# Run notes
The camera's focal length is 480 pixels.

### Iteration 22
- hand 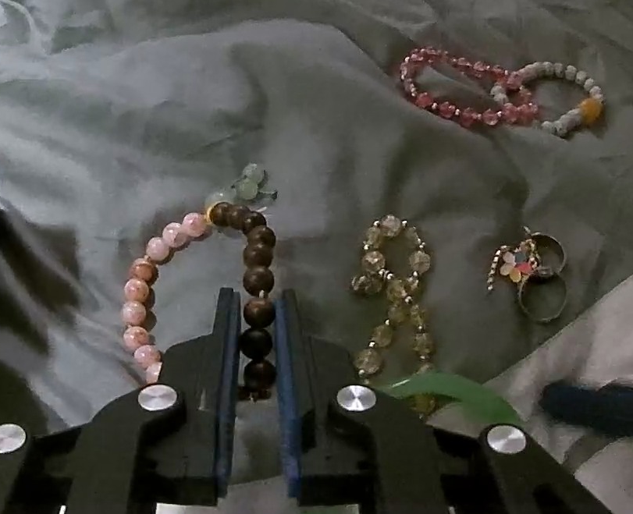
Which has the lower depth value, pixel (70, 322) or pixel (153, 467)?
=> Pixel (153, 467)
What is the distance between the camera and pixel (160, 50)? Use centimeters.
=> ~19.4 cm

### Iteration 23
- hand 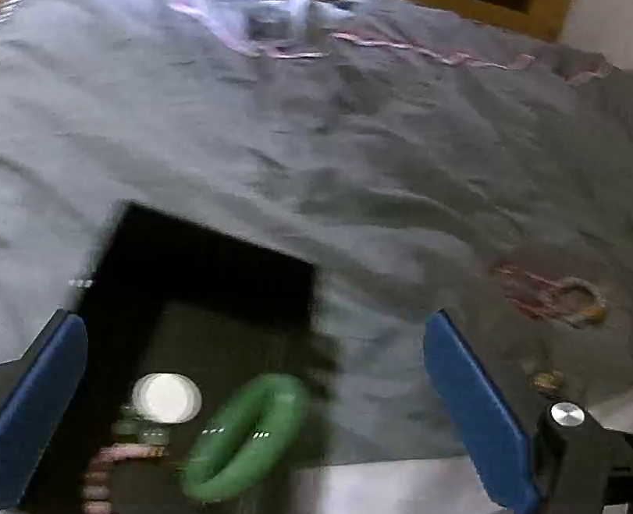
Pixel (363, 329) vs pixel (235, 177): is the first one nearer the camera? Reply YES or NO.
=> YES
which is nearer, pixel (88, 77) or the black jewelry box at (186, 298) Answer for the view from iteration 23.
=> The black jewelry box at (186, 298)
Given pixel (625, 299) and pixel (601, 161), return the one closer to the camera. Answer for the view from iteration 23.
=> Pixel (625, 299)

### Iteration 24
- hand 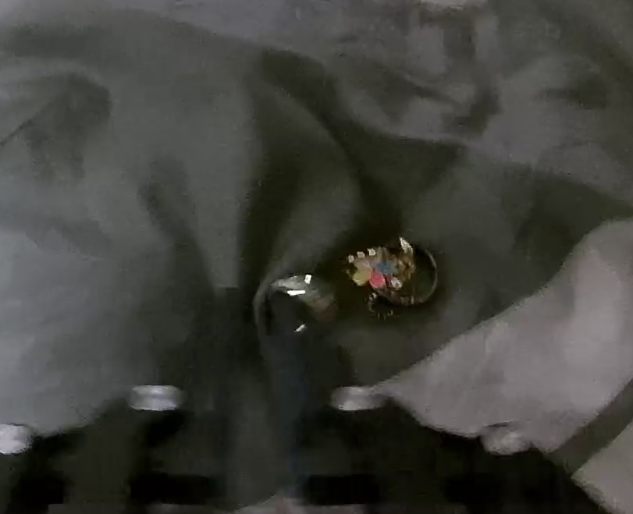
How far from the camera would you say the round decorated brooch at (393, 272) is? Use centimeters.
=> ~13.6 cm

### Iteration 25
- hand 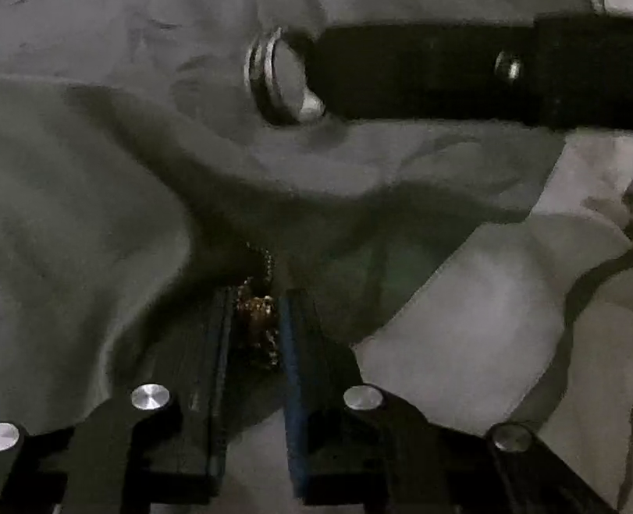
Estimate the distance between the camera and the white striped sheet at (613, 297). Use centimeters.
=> ~15.7 cm
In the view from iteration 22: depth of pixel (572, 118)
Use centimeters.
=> ~21.0 cm
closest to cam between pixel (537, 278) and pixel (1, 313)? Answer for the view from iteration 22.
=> Pixel (1, 313)
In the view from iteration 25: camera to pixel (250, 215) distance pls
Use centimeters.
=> ~13.4 cm
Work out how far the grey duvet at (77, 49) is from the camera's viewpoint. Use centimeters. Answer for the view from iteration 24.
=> ~12.9 cm
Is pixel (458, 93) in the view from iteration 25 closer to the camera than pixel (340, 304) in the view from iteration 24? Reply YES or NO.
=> YES
